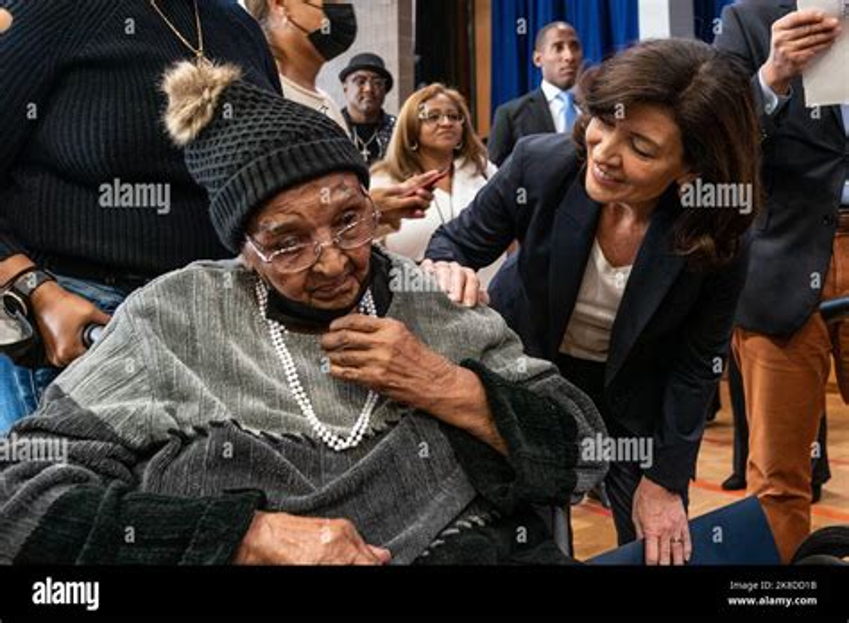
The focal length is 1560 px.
Depth reading at the pearl necklace? Tell me briefly. It's 1.70 m away.
I'd like to know the distance between the black face mask at <330, 315> and the pearl necklace at <296, 380>. Tell me briefly. 0.08 m or so.
Say which is nearer to the lens: the surface at <500, 210> or the black face mask at <330, 315>. Tell me briefly. The closer one is the black face mask at <330, 315>.
